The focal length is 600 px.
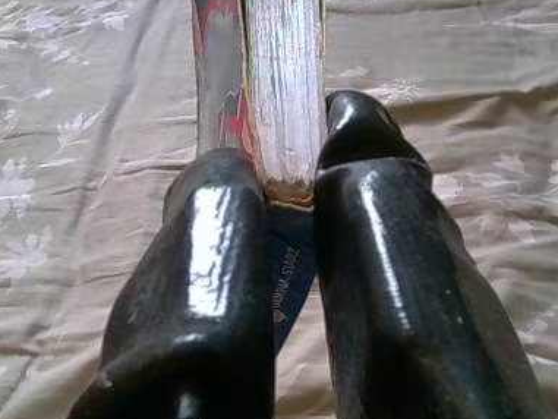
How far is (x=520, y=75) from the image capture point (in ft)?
1.990

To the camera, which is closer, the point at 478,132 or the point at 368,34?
the point at 478,132

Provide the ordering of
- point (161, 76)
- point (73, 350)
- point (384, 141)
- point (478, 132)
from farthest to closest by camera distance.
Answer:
1. point (161, 76)
2. point (478, 132)
3. point (73, 350)
4. point (384, 141)

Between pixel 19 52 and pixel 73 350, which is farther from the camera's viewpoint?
pixel 19 52

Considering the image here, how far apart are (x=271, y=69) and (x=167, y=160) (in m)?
0.507

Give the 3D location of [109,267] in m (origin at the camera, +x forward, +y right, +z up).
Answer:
(0.497, -0.147, -0.050)

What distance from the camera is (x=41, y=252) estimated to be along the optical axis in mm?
520

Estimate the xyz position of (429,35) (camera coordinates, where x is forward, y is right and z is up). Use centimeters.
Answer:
(67.4, 17.1, 19.7)

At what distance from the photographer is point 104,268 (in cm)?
49.6

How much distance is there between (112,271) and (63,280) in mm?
42

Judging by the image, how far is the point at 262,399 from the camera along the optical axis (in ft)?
0.243

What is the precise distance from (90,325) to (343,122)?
1.359 feet

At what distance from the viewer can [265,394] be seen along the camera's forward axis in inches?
2.92

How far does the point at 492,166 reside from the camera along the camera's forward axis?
53.1 centimetres

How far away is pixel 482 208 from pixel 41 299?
0.379m

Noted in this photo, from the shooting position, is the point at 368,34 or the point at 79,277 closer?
the point at 79,277

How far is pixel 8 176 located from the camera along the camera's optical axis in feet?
1.970

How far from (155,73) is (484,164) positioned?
1.271ft

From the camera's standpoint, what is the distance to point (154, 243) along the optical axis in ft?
0.240

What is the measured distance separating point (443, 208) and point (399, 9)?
69.4 cm

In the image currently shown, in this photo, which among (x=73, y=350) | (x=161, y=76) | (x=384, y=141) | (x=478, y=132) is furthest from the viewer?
(x=161, y=76)

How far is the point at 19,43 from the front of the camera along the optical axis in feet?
2.585

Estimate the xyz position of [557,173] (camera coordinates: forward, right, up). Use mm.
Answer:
(517, 245, 31)
